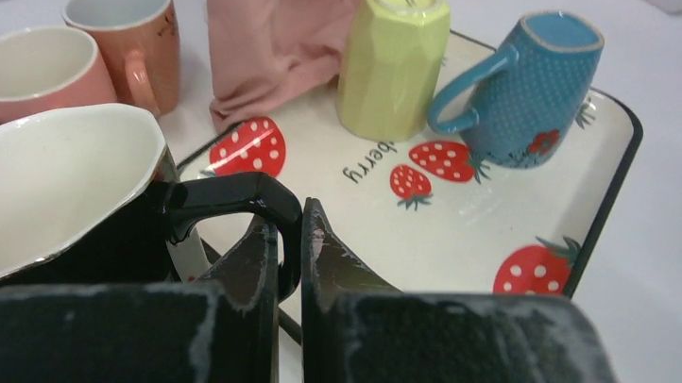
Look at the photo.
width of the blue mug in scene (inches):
3
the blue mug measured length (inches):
5
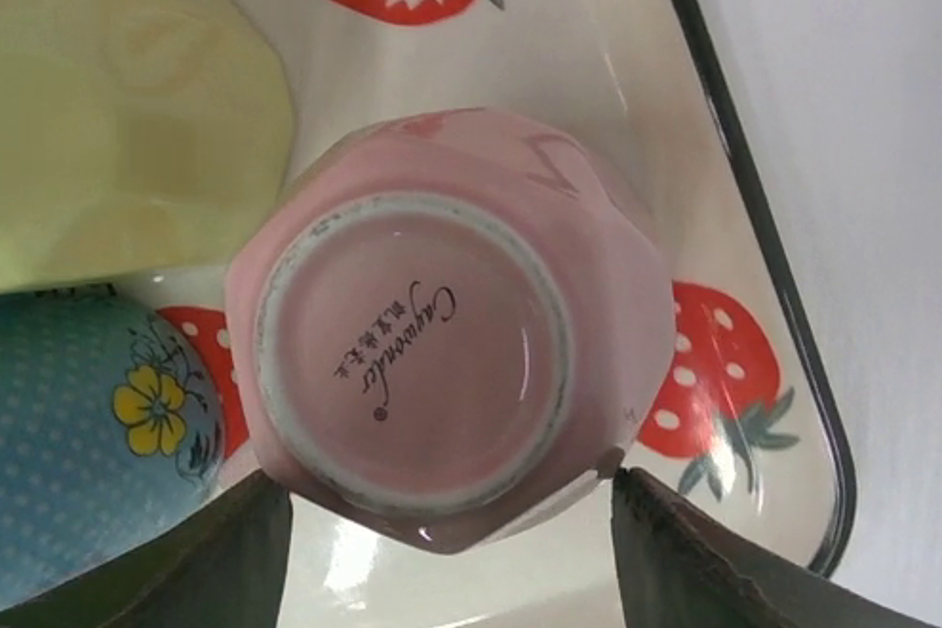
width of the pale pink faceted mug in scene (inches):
3
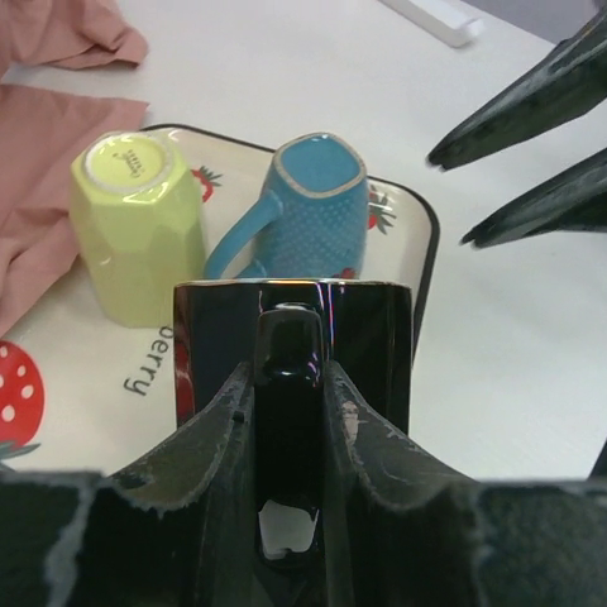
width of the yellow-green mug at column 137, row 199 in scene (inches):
3
